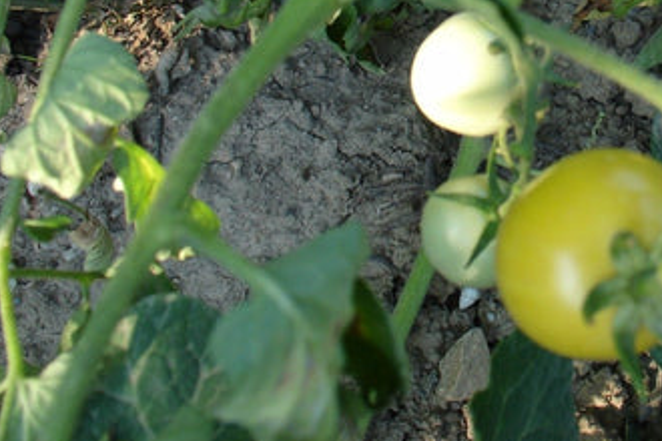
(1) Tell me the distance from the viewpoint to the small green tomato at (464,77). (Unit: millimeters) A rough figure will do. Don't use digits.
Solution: Three hundred seventy-five millimetres
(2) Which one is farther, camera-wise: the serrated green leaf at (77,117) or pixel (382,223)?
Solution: Pixel (382,223)
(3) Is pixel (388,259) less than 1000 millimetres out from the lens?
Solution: Yes
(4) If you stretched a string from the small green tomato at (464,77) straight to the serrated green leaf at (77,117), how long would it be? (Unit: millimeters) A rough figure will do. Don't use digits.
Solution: Ninety-two millimetres
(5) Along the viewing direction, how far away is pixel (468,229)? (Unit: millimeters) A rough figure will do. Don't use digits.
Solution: Three hundred seventy-seven millimetres
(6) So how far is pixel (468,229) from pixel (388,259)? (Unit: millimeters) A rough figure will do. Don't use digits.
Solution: One hundred eight millimetres
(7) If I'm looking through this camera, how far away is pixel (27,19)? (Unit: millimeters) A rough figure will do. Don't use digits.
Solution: Four hundred ninety-seven millimetres
